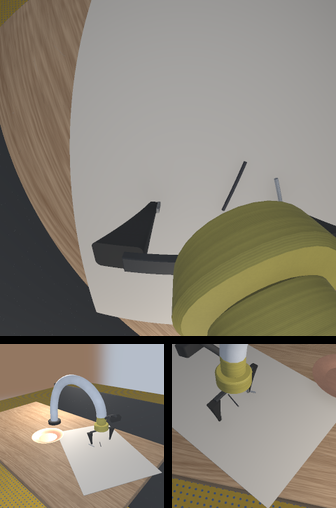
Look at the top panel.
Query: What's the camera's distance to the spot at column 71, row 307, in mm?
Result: It's roughly 374 mm from the lens.
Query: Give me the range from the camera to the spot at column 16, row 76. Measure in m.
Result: 0.148 m, roughly.
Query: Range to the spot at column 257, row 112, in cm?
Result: About 14.5 cm.
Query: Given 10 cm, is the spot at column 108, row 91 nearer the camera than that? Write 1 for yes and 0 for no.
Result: 0
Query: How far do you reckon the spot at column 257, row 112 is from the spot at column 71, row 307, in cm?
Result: Around 59.9 cm.
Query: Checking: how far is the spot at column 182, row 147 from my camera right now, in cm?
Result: It's 15.6 cm away.
